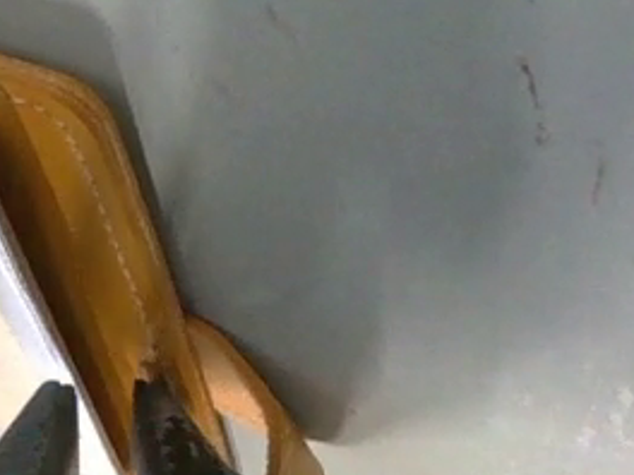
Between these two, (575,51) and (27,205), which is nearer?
(575,51)

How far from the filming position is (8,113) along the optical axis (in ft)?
0.347

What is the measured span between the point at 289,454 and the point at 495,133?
0.064m

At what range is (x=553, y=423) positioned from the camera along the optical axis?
0.106m

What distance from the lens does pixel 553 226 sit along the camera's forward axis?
8.6 cm

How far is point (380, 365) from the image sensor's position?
11.6 centimetres

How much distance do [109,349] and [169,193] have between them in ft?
0.097

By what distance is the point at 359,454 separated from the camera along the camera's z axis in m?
0.135

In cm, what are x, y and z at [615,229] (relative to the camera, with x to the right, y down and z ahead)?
(2.2, -0.1, 8.3)

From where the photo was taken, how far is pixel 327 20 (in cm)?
8.2

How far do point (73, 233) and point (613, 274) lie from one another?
59mm

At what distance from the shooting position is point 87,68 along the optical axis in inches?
4.06

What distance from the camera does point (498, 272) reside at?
0.094m

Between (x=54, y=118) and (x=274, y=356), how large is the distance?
4.2 centimetres

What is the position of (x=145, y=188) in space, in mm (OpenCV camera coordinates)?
(-19, -6, 115)

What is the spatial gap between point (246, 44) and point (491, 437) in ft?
0.169

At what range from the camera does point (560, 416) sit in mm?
105

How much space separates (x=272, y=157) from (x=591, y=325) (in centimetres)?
3.1

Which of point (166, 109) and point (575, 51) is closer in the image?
point (575, 51)

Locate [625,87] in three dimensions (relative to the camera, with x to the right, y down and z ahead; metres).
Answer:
(0.019, -0.010, 0.073)
